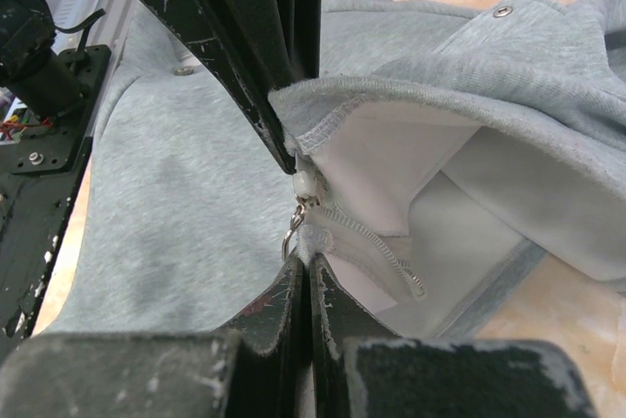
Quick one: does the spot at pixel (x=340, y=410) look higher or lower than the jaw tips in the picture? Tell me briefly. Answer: The spot at pixel (x=340, y=410) is lower in the picture.
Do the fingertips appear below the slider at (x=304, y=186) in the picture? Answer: Yes.
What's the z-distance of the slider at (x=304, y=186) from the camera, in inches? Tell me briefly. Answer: It's about 5.2 in away.
